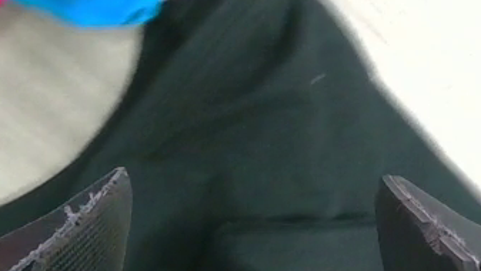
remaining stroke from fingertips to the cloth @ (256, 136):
0.054 meters
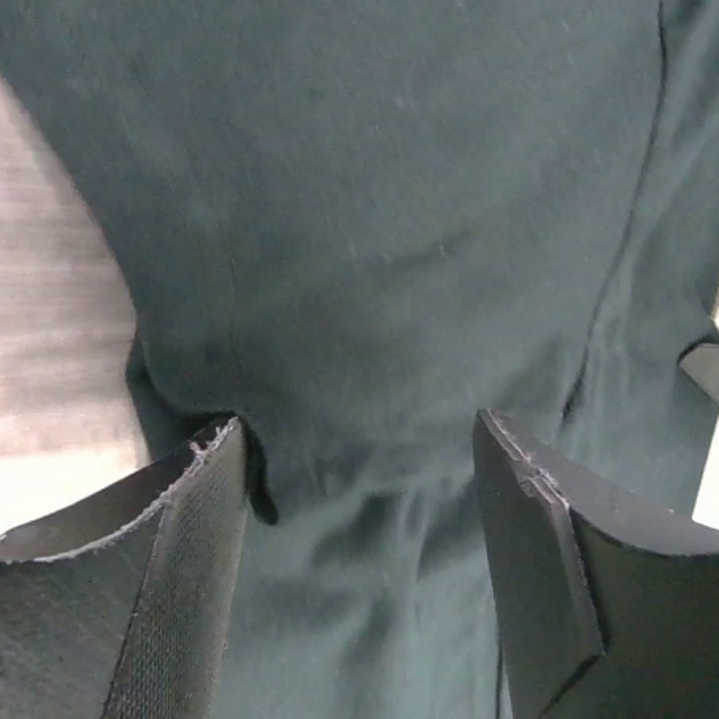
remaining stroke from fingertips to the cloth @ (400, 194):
0.054 meters
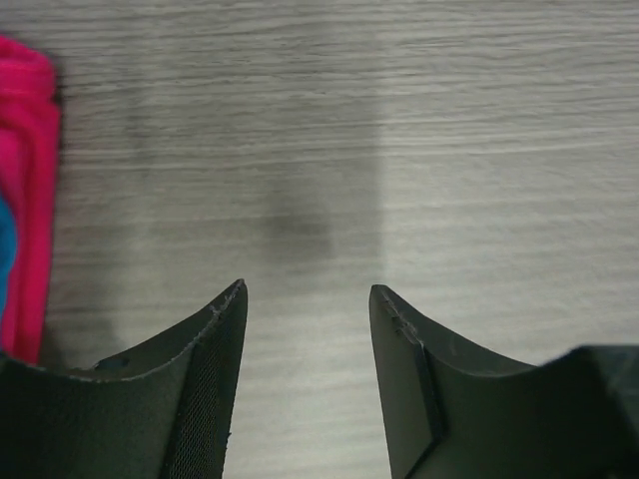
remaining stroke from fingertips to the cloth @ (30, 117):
0.042 meters
